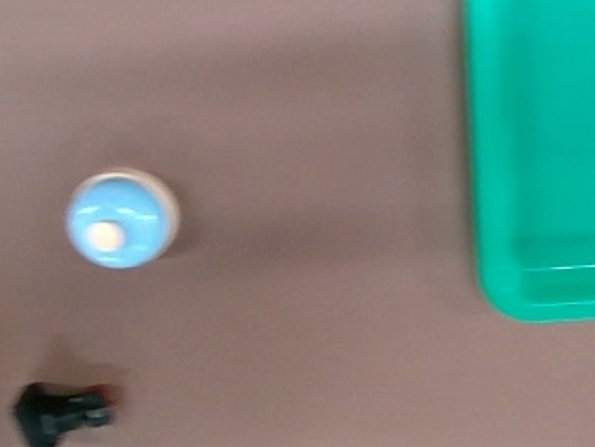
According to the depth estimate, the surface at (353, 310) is 0.495 m from the camera.
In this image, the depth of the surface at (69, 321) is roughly 0.531 m.
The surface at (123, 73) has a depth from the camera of 0.460 m.
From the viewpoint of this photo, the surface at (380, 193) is 0.463 m away.
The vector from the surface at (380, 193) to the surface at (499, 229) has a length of 0.079 m.
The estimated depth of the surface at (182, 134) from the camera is 0.468 m.
